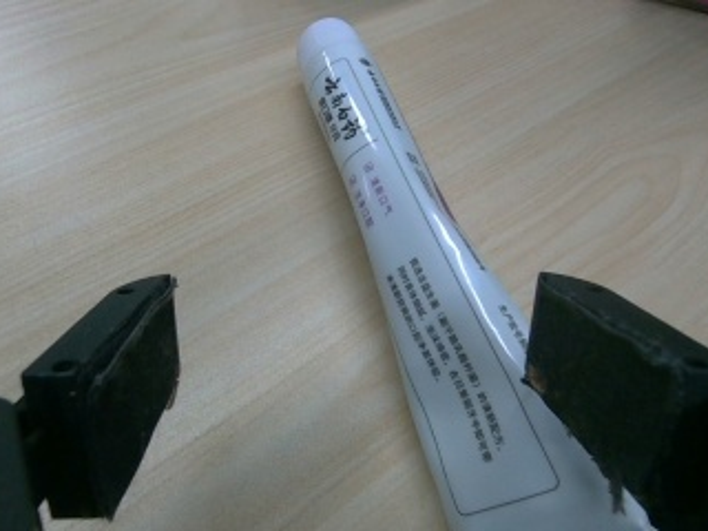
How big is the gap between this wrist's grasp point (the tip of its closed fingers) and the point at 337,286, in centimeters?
4.3

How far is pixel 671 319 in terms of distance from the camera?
0.170 metres

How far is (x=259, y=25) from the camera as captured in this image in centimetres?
23.3

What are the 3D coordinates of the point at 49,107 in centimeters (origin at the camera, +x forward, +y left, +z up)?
(18.1, 12.1, 6.3)

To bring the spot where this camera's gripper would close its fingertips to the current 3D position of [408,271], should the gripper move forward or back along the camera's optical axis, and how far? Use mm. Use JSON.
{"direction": "forward", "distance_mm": 22}

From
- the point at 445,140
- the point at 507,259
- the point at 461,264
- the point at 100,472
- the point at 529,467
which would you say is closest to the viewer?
the point at 100,472

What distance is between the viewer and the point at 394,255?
0.140 metres

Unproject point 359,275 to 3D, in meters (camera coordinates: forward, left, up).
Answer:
(0.160, -0.001, -0.003)

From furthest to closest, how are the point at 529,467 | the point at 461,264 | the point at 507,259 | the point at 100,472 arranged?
the point at 507,259
the point at 461,264
the point at 529,467
the point at 100,472

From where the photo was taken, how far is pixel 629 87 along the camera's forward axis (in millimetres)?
248

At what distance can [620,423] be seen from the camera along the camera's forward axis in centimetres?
7.5

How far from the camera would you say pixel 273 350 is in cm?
14.0

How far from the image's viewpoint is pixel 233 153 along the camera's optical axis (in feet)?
0.597

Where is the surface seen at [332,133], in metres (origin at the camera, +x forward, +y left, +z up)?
(0.168, 0.008, 0.046)

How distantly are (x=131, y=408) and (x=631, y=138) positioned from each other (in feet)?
0.766

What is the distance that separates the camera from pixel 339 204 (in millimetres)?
176

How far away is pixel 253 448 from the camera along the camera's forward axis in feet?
0.407

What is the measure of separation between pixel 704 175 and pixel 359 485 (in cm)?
19.9

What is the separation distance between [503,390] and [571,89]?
0.191 m

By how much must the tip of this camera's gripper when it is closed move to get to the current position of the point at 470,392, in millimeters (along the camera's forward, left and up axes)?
(4, -27, -23)

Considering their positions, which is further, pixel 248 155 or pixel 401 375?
pixel 248 155

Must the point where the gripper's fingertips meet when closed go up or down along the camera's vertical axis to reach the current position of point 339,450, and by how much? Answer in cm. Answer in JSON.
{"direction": "down", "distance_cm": 4.2}

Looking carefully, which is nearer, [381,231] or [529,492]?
[529,492]

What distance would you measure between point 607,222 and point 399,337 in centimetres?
10.9

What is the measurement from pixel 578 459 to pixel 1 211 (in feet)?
0.587

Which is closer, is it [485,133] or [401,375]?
[401,375]

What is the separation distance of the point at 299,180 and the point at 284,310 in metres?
0.056
